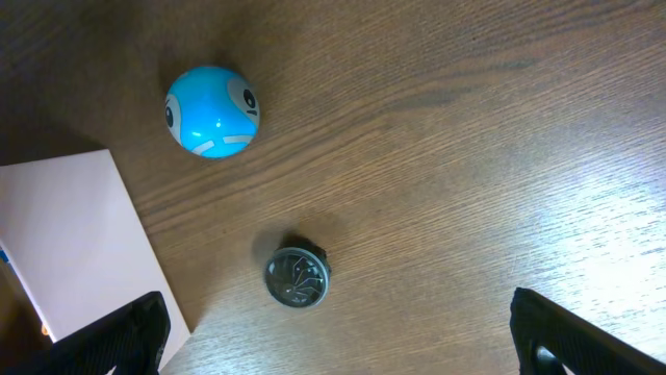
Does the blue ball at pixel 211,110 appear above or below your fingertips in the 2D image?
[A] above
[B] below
A
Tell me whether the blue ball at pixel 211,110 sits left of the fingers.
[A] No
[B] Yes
B
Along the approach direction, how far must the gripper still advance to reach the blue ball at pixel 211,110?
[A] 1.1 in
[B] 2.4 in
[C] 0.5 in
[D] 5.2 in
D
